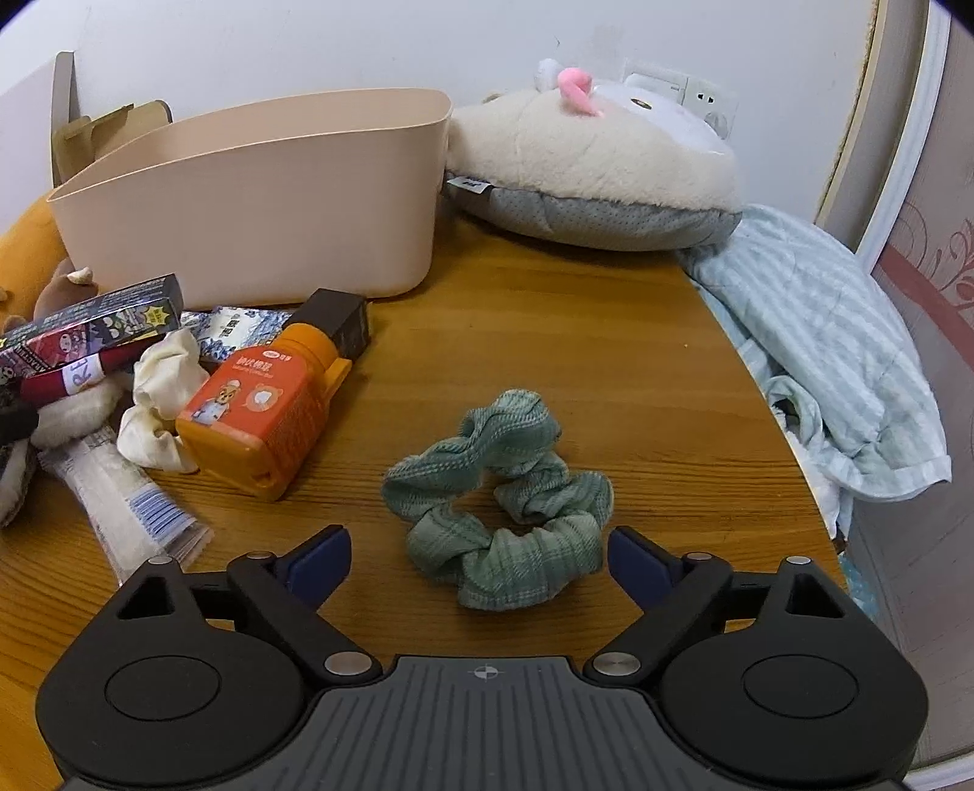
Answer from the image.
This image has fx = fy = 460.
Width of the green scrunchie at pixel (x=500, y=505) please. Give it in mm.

70 millimetres wide.

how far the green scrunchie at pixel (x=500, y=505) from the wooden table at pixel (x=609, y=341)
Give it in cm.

That's roughly 14.3 centimetres.

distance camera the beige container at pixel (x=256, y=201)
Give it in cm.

The camera is 20.3 centimetres from the beige container at pixel (x=256, y=201).

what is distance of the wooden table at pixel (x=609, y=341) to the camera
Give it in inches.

Roughly 10.9 inches from the viewpoint.

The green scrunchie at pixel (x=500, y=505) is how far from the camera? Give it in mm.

Depth: 190 millimetres.

